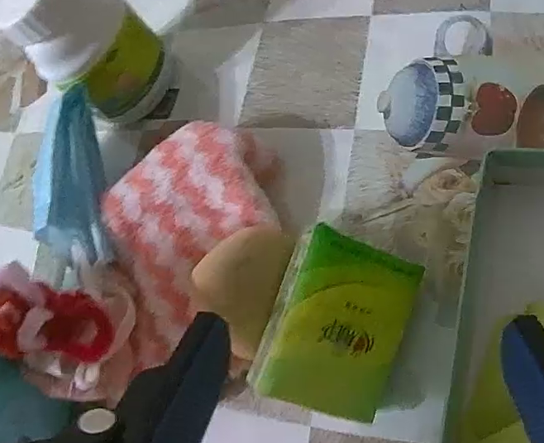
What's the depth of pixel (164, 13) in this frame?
That's 0.311 metres.

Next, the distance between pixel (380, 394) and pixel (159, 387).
Roughly 0.114 metres.

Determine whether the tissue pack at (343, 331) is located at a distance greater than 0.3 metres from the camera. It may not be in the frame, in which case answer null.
no

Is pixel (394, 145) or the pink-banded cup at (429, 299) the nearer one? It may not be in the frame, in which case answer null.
null

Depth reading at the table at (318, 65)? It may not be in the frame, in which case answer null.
The table at (318, 65) sits about 0.251 metres away.

